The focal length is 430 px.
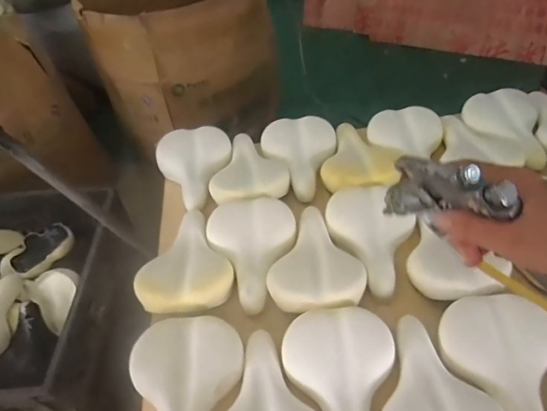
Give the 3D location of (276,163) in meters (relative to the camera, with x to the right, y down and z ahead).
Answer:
(0.008, -0.102, 1.024)

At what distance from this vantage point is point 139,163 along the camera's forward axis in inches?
74.77

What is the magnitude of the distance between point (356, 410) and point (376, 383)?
2.33 inches

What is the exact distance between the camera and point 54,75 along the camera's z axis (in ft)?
5.179

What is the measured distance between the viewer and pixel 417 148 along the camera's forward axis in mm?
1037

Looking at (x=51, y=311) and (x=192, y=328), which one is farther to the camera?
(x=51, y=311)

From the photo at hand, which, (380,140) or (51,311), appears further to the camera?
(51,311)

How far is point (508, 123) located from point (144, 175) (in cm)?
146.0

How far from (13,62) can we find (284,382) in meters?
1.369

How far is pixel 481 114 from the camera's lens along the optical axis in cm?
104.8

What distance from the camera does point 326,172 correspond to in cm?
99.7

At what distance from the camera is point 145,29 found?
1313 mm

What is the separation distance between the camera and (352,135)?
1.090 m

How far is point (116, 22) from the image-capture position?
52.83 inches

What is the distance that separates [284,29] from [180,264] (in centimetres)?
109.5

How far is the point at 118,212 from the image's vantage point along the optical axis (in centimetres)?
133.5

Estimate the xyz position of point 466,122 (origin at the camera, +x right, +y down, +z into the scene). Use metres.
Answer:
(0.488, -0.211, 1.056)

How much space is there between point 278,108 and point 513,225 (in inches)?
59.54

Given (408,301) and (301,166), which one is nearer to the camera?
(408,301)

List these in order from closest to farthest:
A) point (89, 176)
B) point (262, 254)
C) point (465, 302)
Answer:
point (465, 302) → point (262, 254) → point (89, 176)

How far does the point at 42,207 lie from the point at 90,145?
0.380 meters

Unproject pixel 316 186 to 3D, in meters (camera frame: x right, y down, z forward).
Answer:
(0.104, -0.047, 1.029)

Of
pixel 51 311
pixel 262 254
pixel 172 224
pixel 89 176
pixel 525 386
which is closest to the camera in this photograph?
pixel 525 386
